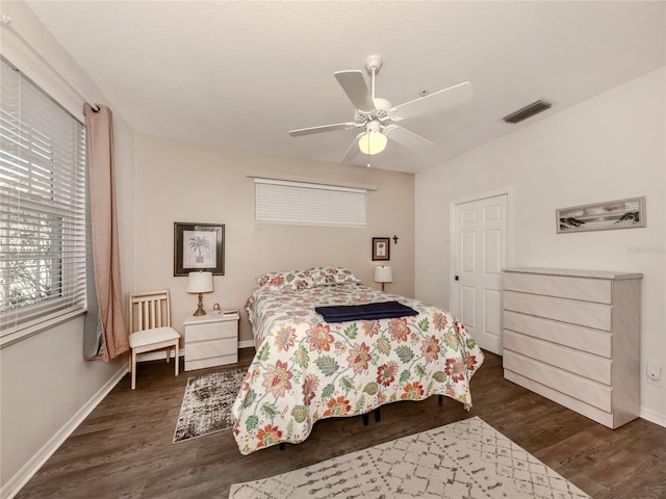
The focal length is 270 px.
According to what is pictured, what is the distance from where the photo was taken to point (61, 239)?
6.14 ft

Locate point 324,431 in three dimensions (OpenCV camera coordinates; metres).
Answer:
(-0.06, 1.27, 1.87)

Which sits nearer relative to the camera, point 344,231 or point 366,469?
point 366,469

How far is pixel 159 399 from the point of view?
2.27 metres

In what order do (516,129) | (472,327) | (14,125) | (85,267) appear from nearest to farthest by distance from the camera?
(14,125) < (85,267) < (516,129) < (472,327)

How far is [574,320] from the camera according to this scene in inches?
83.4

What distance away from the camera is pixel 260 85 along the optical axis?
7.29ft

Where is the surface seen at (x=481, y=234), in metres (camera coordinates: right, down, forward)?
(1.91, -0.19, 3.46)

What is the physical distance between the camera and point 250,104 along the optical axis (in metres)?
2.50

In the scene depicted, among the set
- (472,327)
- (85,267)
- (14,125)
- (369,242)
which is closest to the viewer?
(14,125)

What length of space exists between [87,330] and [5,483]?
3.04 feet

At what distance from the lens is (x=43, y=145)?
1673 millimetres

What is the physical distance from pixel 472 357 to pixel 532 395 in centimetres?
73

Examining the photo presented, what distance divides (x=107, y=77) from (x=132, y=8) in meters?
0.88

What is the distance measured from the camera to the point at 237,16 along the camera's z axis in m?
1.57

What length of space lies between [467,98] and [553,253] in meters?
1.98

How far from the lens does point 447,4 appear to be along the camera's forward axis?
4.92 ft

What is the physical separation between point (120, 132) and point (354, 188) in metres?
2.87

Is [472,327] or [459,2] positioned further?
[472,327]

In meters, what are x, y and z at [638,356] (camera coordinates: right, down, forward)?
(2.36, 0.82, 2.07)

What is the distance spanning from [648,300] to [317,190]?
3.49 m

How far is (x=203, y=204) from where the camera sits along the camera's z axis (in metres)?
3.37
